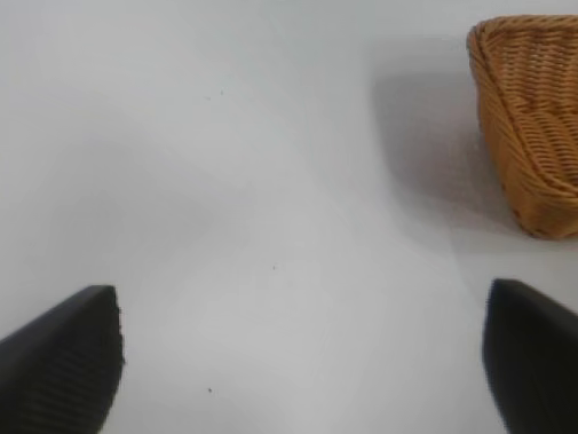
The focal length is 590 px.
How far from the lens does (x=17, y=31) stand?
58.4 centimetres

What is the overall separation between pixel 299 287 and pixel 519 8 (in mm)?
420

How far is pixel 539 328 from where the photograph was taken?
0.099 m

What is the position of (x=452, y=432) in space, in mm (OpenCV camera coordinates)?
(99, 130, 361)

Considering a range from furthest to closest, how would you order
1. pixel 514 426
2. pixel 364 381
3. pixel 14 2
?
pixel 14 2 → pixel 364 381 → pixel 514 426

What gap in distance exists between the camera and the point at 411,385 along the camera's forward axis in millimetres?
378

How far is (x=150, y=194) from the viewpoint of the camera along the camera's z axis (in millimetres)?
467

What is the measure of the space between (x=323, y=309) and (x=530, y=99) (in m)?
0.271

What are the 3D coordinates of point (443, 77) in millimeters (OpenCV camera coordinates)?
(147, -133, 557)

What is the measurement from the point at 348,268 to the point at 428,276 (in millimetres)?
58

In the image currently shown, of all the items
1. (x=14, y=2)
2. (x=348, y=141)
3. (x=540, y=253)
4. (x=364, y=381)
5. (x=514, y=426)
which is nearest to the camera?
(x=514, y=426)

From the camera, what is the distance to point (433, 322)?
15.94 inches

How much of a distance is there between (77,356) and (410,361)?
12.37 inches

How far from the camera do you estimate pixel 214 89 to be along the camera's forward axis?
1.775 feet

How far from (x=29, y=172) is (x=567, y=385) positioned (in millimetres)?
464

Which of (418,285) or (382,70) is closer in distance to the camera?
(418,285)

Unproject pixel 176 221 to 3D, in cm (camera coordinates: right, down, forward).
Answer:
(-8.5, 0.3, 45.2)

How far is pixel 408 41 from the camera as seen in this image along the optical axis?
589 mm

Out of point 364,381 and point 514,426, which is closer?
point 514,426

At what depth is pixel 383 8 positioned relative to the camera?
0.622 meters

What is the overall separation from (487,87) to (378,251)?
0.478 ft

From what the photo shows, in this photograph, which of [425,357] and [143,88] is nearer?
[425,357]

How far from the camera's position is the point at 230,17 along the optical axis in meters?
0.606
